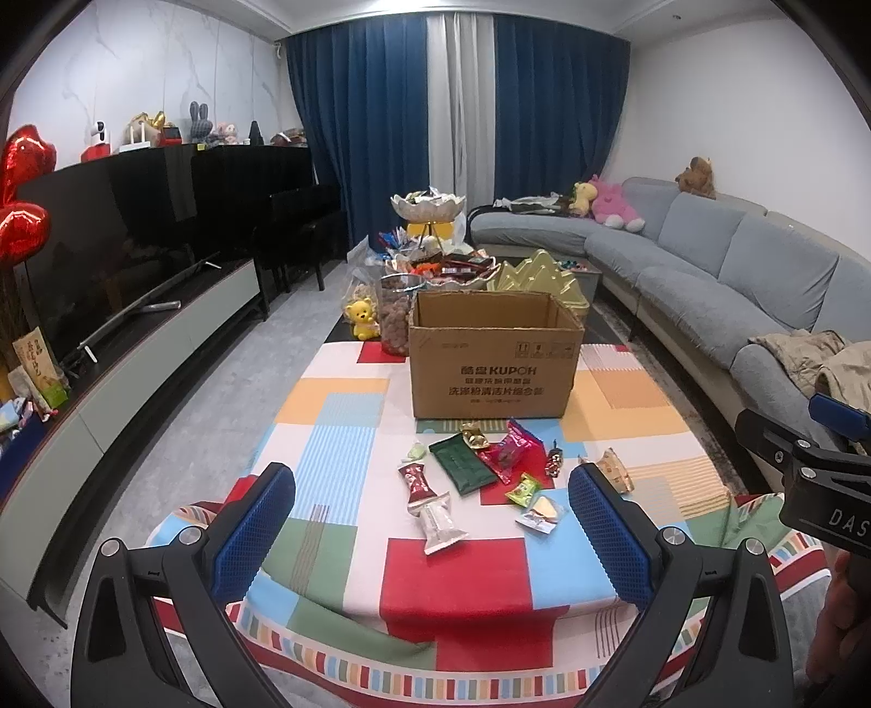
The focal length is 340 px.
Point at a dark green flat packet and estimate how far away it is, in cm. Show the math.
Pixel: (463, 463)
Opposite edges: (447, 475), (477, 454)
Size in the image = sqrt((477 - 447)^2 + (475 - 454)^2) = 37 px
Physical size: about 4.8 cm
Depth = focal length * physical size / size in the image = 340 * 4.8 / 37 = 44.1 cm
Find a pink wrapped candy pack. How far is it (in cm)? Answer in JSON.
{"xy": [509, 449], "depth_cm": 40.6}
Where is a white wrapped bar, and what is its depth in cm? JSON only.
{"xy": [441, 521], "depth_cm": 32.9}
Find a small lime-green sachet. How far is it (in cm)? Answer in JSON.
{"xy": [522, 487], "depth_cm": 37.4}
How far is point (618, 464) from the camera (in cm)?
37.1
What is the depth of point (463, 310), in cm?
54.8
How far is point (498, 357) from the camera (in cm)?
42.7
